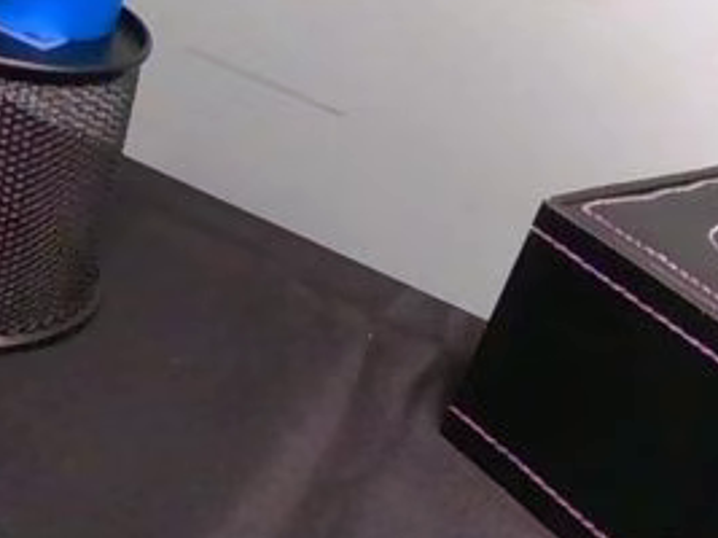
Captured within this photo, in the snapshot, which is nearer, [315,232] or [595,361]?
[595,361]

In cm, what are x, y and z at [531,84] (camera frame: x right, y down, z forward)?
(10.8, -11.6, 66.6)

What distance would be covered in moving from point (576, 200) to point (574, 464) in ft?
0.268

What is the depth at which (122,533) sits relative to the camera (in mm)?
286

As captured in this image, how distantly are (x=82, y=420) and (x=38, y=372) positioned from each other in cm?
2.5

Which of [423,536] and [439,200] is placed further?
[439,200]

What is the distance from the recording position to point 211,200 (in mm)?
454

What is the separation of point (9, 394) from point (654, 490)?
0.194 metres

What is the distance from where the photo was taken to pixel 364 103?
2.328 ft

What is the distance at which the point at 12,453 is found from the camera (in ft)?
0.981

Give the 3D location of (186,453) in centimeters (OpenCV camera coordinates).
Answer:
(-5.2, 5.5, 32.0)

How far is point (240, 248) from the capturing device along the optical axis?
429 millimetres

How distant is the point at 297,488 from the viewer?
0.322 metres

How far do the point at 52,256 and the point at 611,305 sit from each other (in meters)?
0.170

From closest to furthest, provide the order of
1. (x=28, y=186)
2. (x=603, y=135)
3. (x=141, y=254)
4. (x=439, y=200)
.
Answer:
(x=28, y=186), (x=141, y=254), (x=603, y=135), (x=439, y=200)

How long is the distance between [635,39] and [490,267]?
0.602 feet

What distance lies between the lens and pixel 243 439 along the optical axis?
33.2 centimetres

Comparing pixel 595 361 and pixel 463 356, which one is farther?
pixel 463 356

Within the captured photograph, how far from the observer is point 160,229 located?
423 mm

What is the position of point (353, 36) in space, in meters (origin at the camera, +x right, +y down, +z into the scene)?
(-0.003, -0.153, 0.692)

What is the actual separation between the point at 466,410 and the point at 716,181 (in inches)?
5.06

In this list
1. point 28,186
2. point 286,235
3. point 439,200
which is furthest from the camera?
point 439,200

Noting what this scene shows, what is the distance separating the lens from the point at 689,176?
1.274 ft
